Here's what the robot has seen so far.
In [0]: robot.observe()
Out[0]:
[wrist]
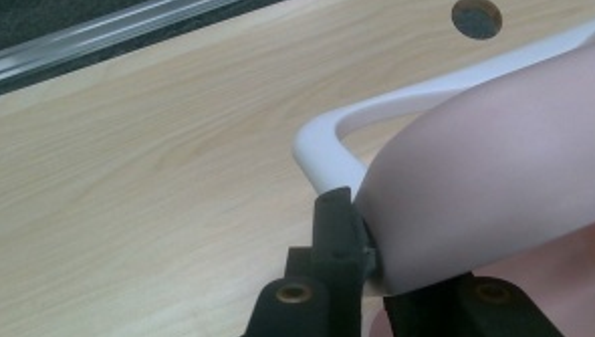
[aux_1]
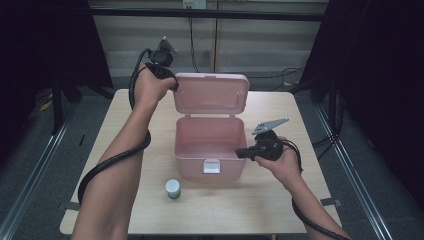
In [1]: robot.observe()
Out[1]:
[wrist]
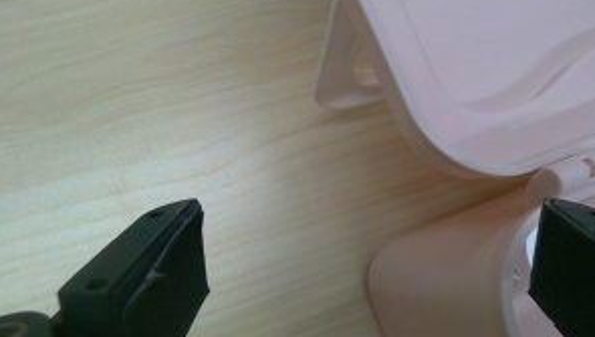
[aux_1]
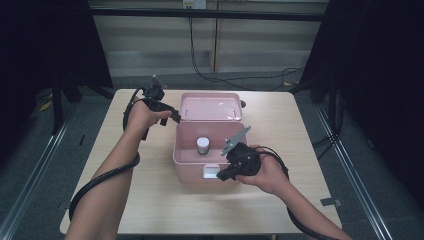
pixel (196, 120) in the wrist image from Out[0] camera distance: 37.8cm
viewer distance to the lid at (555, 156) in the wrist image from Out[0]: 6.2cm
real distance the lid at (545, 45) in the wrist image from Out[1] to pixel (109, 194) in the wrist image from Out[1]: 19.6cm
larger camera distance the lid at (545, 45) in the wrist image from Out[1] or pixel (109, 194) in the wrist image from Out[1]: pixel (109, 194) in the wrist image from Out[1]
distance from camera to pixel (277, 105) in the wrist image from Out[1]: 23.5cm
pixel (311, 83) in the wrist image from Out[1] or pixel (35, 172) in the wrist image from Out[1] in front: pixel (35, 172) in the wrist image from Out[1]
